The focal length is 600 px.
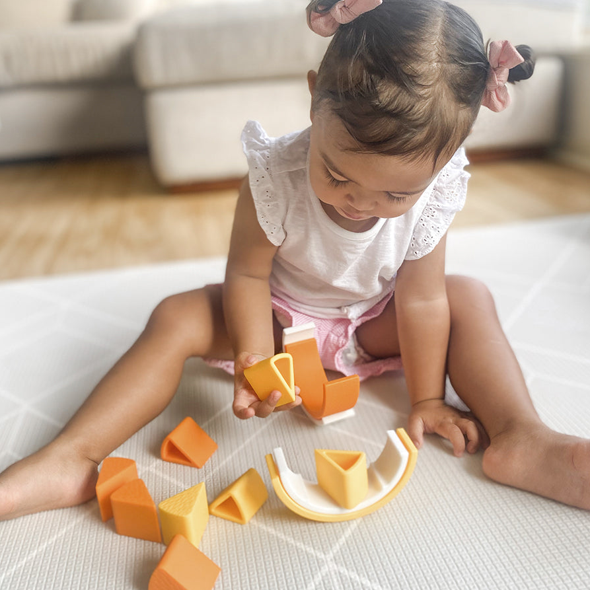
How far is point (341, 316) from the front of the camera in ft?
2.24

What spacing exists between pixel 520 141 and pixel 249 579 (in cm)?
172

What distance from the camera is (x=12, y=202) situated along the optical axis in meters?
1.76

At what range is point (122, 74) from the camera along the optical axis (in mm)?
2056

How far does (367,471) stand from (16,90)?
204 centimetres

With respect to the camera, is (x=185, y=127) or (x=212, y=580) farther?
(x=185, y=127)

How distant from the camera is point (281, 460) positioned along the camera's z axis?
0.51m

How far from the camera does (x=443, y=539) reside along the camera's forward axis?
0.48 meters

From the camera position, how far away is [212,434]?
2.05 feet

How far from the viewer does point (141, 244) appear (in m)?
1.30

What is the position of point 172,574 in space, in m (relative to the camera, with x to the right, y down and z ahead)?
(-0.09, 0.20, 0.42)

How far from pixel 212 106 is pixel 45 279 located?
733 millimetres

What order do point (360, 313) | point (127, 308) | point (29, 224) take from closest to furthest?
point (360, 313) < point (127, 308) < point (29, 224)

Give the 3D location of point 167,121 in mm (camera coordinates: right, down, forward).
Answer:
(-339, -460, 1594)

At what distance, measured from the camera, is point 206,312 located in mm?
653

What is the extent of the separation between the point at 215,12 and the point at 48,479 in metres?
1.37

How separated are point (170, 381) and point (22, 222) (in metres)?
1.15

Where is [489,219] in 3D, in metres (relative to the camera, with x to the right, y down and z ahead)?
(0.44, -0.17, 1.35)

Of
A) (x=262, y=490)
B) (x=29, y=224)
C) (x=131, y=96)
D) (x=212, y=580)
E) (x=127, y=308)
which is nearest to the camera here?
(x=212, y=580)

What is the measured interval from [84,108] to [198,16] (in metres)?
0.78

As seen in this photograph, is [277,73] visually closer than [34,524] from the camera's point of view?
No

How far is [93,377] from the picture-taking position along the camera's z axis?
0.74 meters

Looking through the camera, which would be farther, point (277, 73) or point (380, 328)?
point (277, 73)
